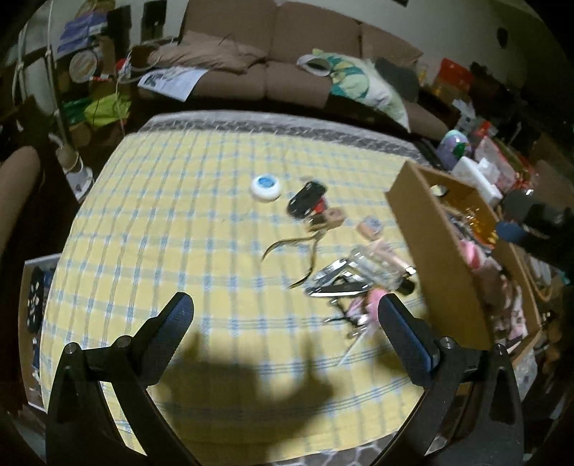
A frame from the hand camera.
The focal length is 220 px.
Prompt: Tell me how far into the scene the spot at (308, 336) sits, measured from the camera. Report lengths in inches.
Response: 8.2

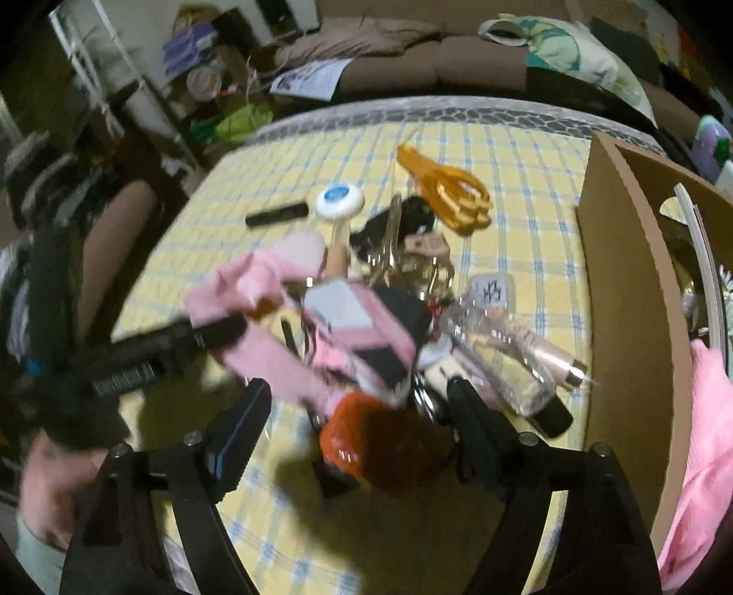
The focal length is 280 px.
Prompt: Tell me how far into the scene the spot at (549, 393) sits, measured from the camera. Report lengths in inches.
Response: 4.8

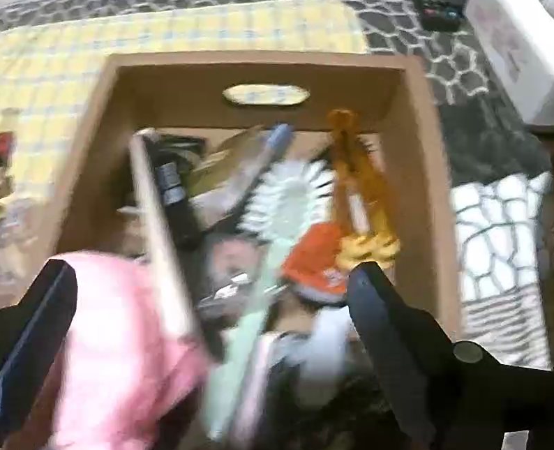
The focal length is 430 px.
Prompt: Tell me how far into the scene the spot at (215, 301) sits, measured from the camera. Report lengths in inches.
Response: 9.7

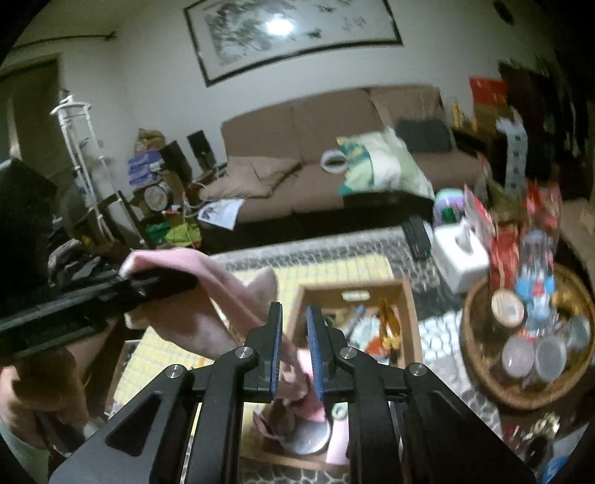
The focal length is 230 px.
Prompt: Tell me how far into the scene the spot at (396, 203) sits, measured from the camera. Report lengths in inches.
Response: 42.4

